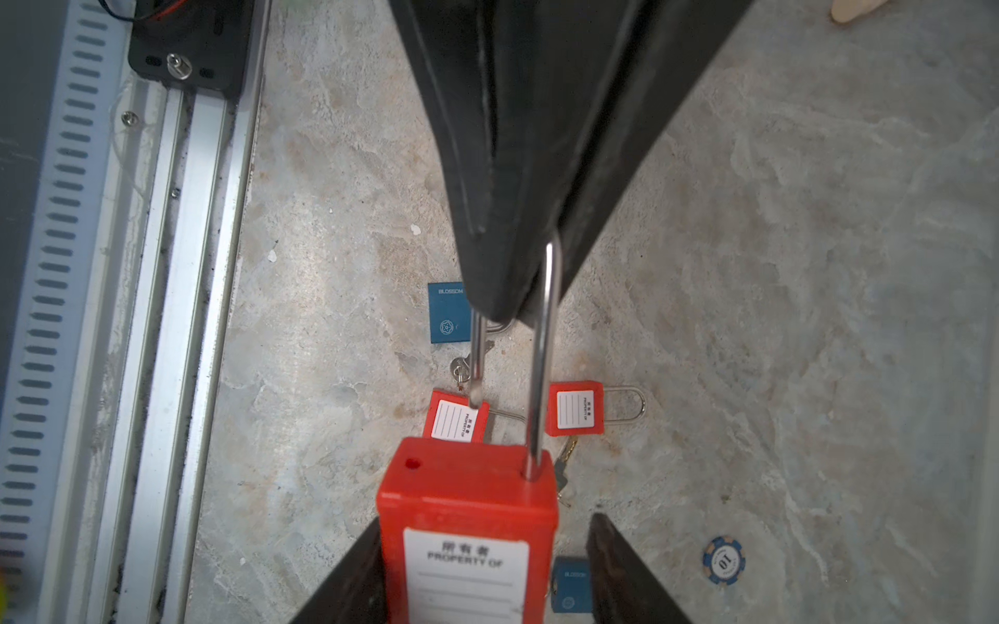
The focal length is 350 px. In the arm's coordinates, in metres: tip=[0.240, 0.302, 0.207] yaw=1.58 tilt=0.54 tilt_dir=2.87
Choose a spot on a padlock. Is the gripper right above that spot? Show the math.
Padlock: at (466, 499)
Where the gripper would land: (477, 536)
Gap right in the picture ≈ -0.007 m
Gap up in the picture ≈ 0.019 m
Picture right, in the arm's axes = (cos(yaw), sin(yaw)) = (cos(1.58), sin(1.58)) = (-0.009, 1.000)
Picture up, in the arm's axes = (-sin(yaw), cos(yaw)) = (-1.000, -0.009)
Move = gap right · picture right + gap up · picture up = -0.007 · (-0.009, 1.000) + 0.019 · (-1.000, -0.009) = (-0.019, -0.007) m
Target = tip + move = (0.240, 0.302) + (-0.019, -0.007) = (0.221, 0.295) m
Length of the move = √((-0.019)² + (-0.007)²) = 0.02025 m
Lined up (within 0.02 m)? 0.02025 ≥ 0.02, so no
